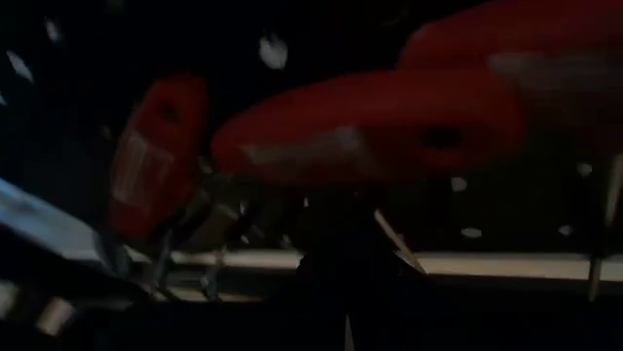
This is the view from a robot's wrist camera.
Question: Find the depth of point (272, 148). Answer in cm.
Answer: 7.0 cm.

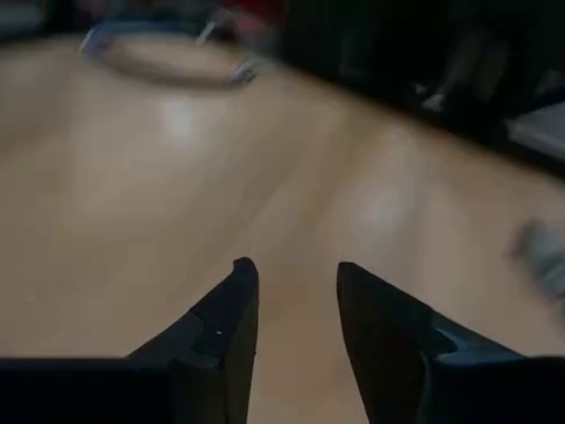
Question: Find the depth of point (151, 348). Answer in cm.
Answer: 6.0 cm.

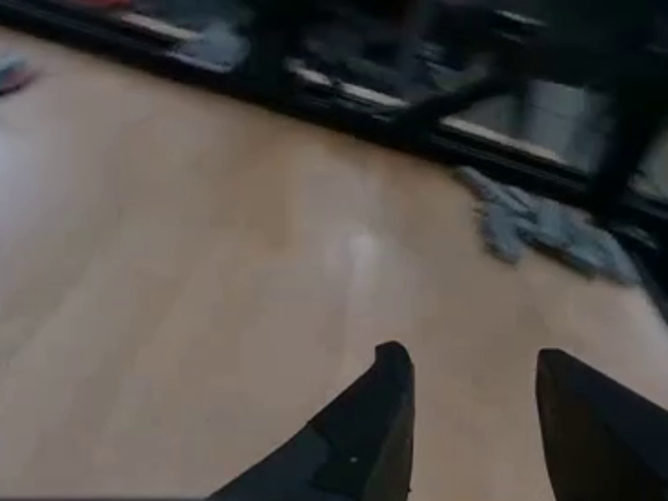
Question: Find the depth of point (242, 458). Answer in cm.
Answer: 22.9 cm.

